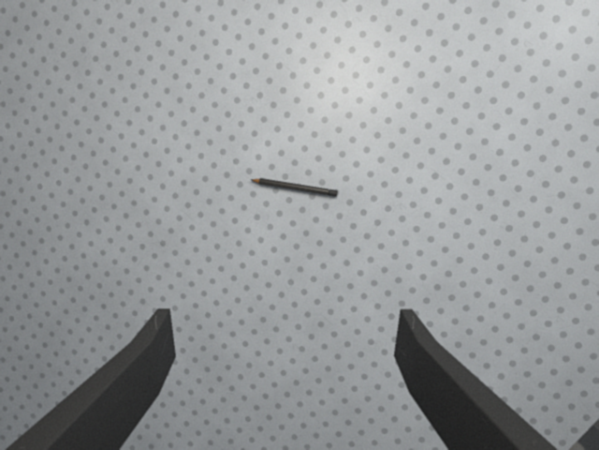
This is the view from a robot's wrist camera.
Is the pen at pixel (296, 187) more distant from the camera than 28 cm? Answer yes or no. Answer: Yes.
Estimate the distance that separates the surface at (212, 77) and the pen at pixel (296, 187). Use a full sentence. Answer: The estimated distance from the pen at pixel (296, 187) to the surface at (212, 77) is 15.7 cm.
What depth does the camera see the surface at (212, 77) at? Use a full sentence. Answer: In camera coordinates, the surface at (212, 77) has a depth of 39.1 cm.
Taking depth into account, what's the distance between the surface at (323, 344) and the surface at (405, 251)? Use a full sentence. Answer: From the surface at (323, 344) to the surface at (405, 251) it is 14.2 cm.
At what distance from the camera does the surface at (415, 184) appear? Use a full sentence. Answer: From the look of it, the surface at (415, 184) is 37.3 cm from the camera.
